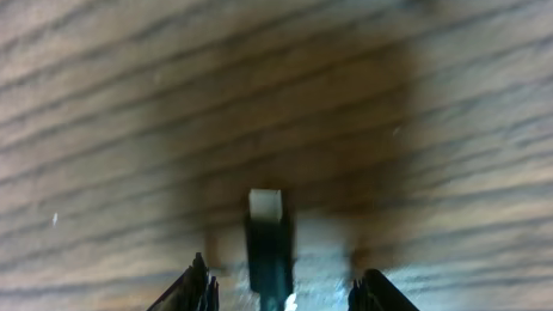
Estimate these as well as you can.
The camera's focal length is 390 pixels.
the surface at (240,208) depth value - 10 centimetres.
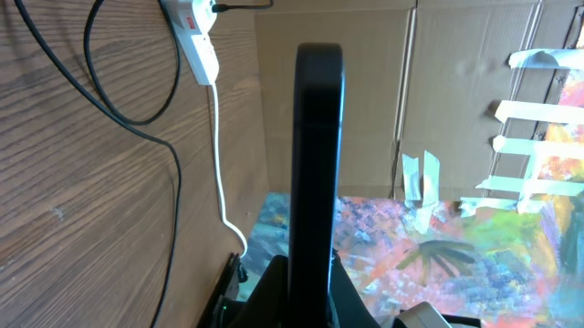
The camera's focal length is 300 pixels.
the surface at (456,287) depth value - 120 centimetres.
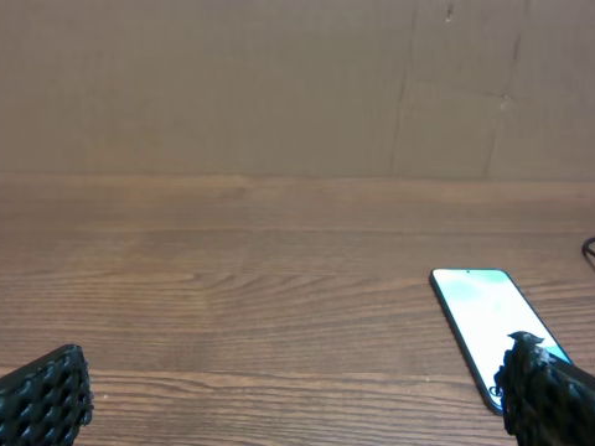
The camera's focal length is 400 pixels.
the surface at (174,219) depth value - 50 centimetres.
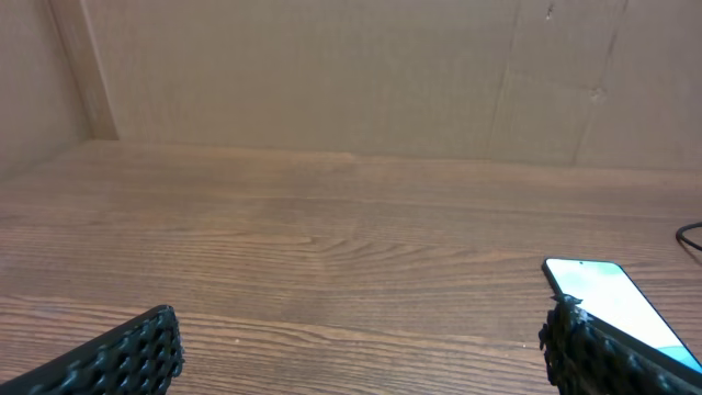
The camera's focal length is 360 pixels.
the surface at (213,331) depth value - 29 centimetres.
